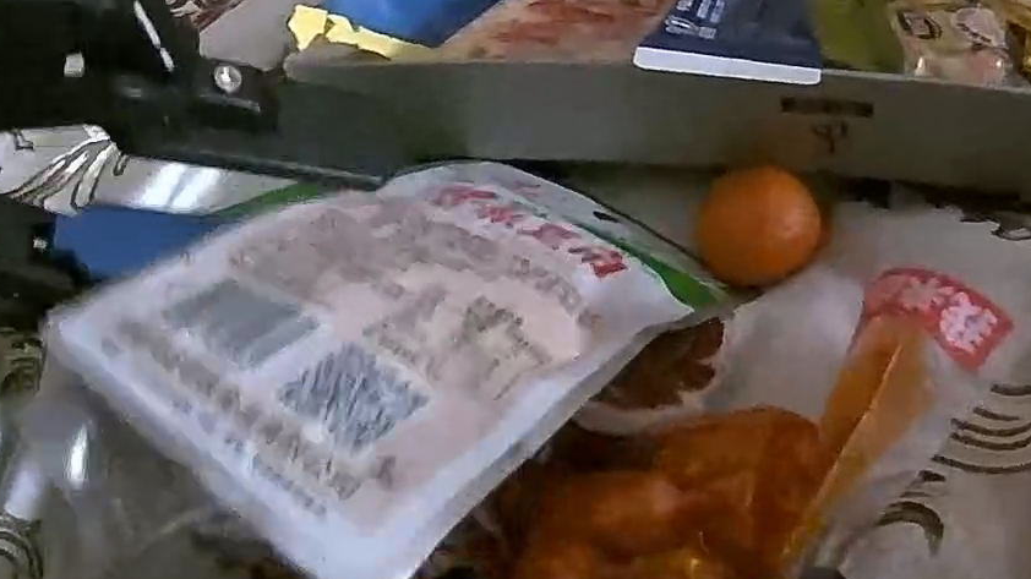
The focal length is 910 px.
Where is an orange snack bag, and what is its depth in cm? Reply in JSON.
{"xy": [656, 549], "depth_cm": 13.6}
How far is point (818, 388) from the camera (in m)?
0.20
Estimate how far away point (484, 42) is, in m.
0.28
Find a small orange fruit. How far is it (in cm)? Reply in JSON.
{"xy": [761, 227], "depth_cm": 23.1}
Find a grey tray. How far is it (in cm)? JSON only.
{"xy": [877, 120], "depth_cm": 22.1}
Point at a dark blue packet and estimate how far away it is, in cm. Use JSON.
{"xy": [736, 16], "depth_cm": 23.8}
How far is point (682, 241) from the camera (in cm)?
24.6
